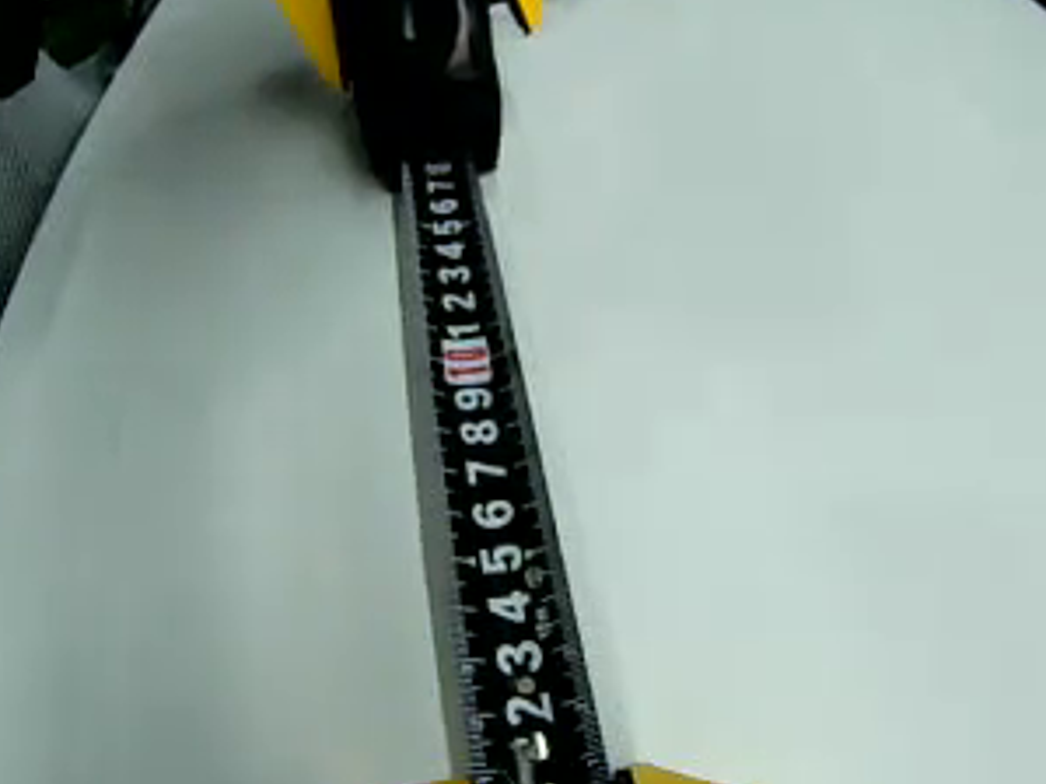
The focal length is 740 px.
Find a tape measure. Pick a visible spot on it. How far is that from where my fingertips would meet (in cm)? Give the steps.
Where the fingertips would meet: pixel (573, 746), depth: about 12.5 cm
Tape measure: pixel (536, 764), depth: about 11.7 cm
Ahead = object depth - fingertip depth = 11.7 - 12.5 = -0.8 cm
Right of the fingertips: about -0.7 cm
Down from the fingertips: about 0.0 cm
Distance = sqrt(ahead^2 + right^2 + down^2) = sqrt((-0.8)^2 + (-0.7)^2 + 0.0^2) = 1.1 cm
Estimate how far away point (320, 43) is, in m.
0.225
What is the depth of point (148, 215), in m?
0.238
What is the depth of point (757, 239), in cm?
20.4
